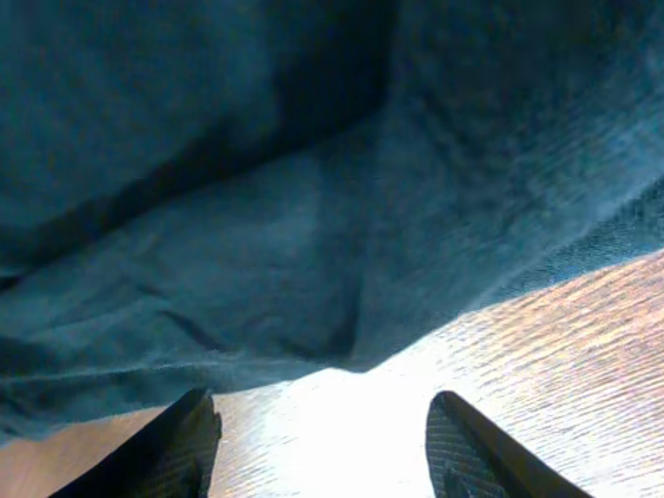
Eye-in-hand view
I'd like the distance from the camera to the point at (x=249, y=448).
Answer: 20.4 centimetres
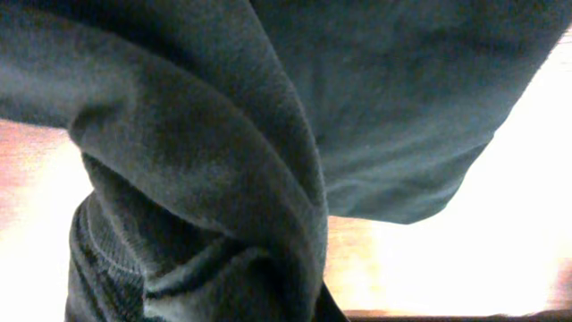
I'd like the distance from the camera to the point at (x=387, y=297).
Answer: 31.9 centimetres
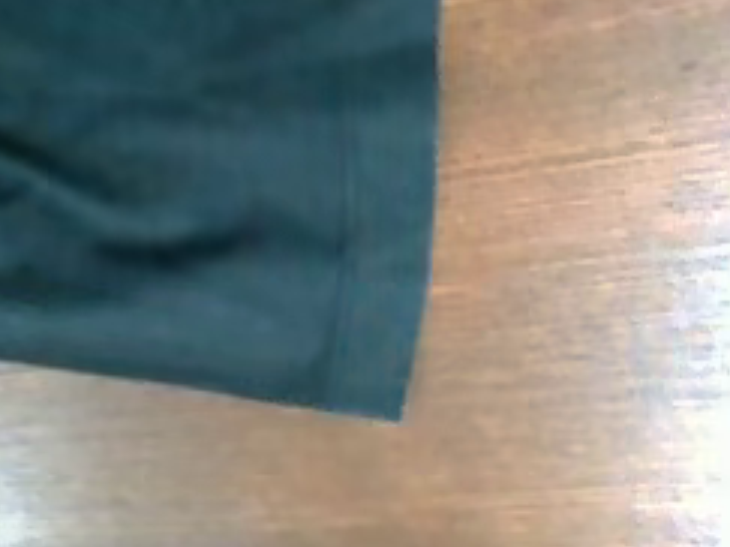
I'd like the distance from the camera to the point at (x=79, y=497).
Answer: 32.0 centimetres
